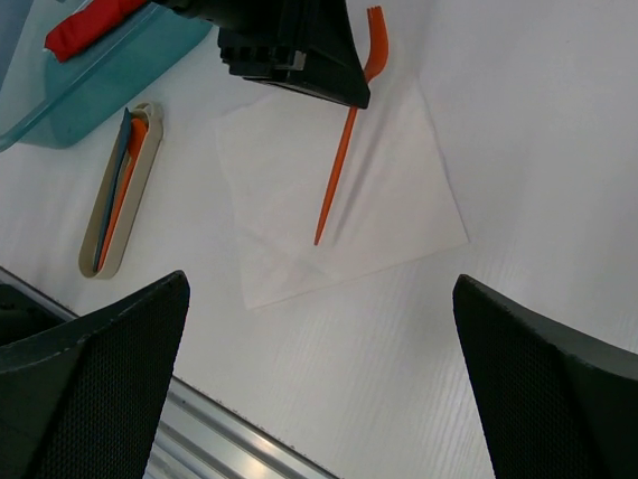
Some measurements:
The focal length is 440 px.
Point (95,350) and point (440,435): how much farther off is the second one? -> 8.5in.
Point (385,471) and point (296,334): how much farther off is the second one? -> 2.0in.
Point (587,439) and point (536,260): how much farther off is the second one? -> 8.7in.
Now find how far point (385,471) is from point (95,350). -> 11.4in.
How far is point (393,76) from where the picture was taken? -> 14.3in.
